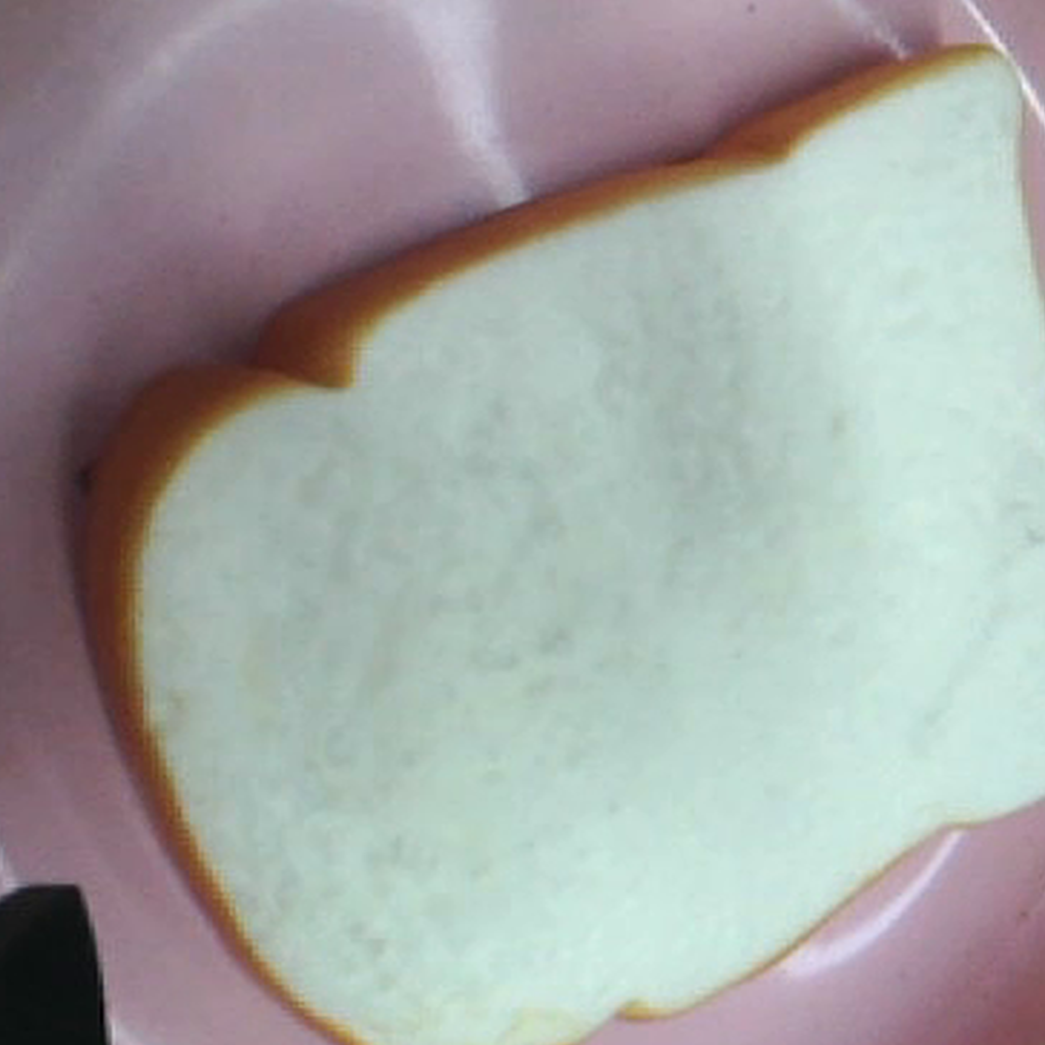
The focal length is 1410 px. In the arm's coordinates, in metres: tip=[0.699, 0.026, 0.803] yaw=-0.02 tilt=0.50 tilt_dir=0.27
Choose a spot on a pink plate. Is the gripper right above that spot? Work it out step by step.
Pink plate: at (58, 188)
Going straight down, the gripper lands at: (398, 795)
Gap right in the image ≈ -0.029 m
Gap up in the image ≈ 0.065 m
Image right, in the arm's axes = (cos(yaw), sin(yaw)) = (cos(-0.02), sin(-0.02)) = (1.000, -0.020)
Image up, in the arm's axes = (-sin(yaw), cos(yaw)) = (0.020, 1.000)
Move = gap right × image right + gap up × image up = -0.029 × (1.000, -0.020) + 0.065 × (0.020, 1.000) = (-0.028, 0.066) m
Goal = tip + move = (0.699, 0.026) + (-0.028, 0.066) = (0.671, 0.092) m
Length of the move = √((-0.028)² + 0.066²) = 0.072 m
Lined up (within 0.02 m)? 0.072 ≥ 0.02, so no
